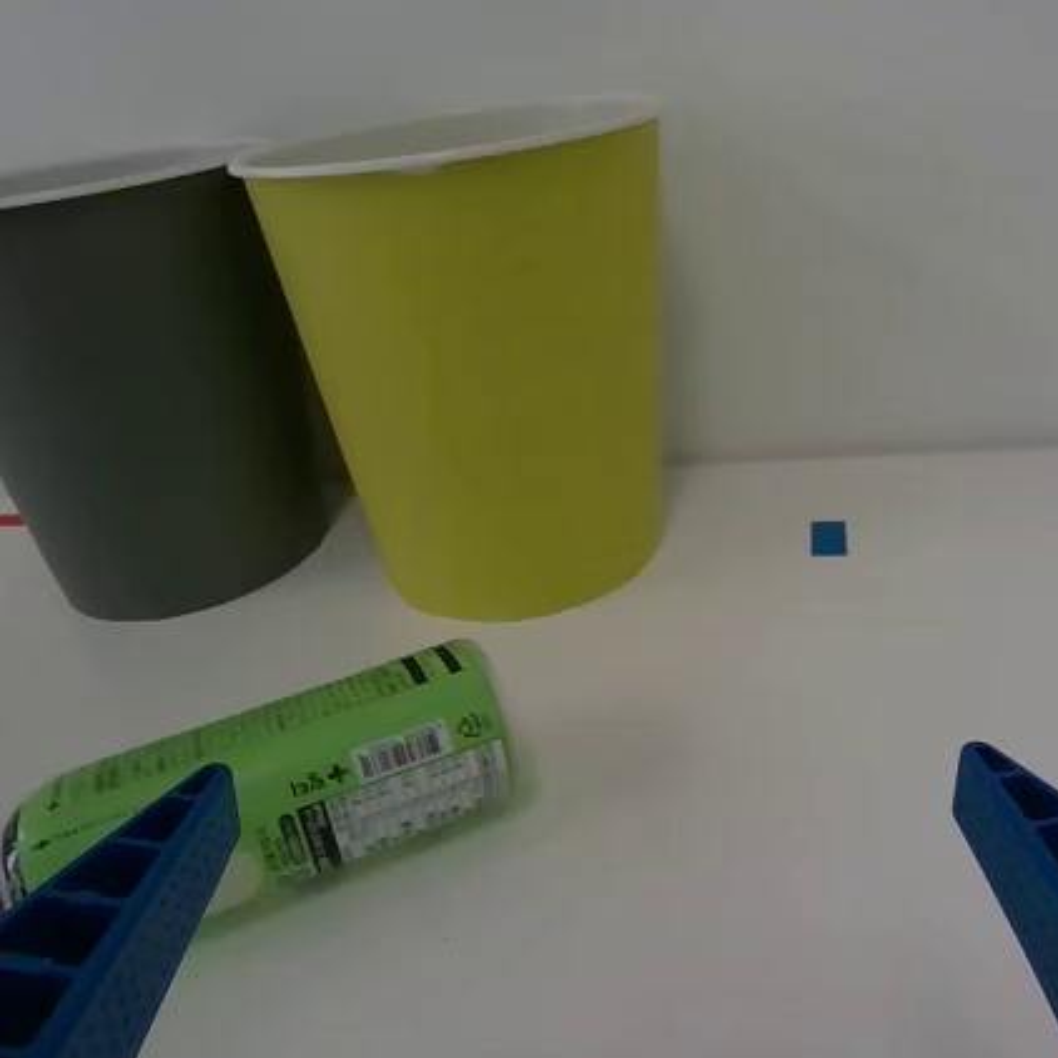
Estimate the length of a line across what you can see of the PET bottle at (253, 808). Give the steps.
True span ≈ 6.1 cm
Edge pixels: (223, 719), (280, 887)
Span in the image = √((280 − 223)² + (887 − 719)²) = 177 px
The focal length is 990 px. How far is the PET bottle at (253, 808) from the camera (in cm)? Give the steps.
Depth = focal length × true span / span in the image = 990 × 6.1 / 177 = 34.1 cm
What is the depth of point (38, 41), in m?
0.57
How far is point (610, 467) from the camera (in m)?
0.48
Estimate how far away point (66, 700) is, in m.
0.48
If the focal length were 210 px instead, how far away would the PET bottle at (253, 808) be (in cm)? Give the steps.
Depth = focal length × true span / span in the image = 210 × 6.1 / 177 = 7.2 cm
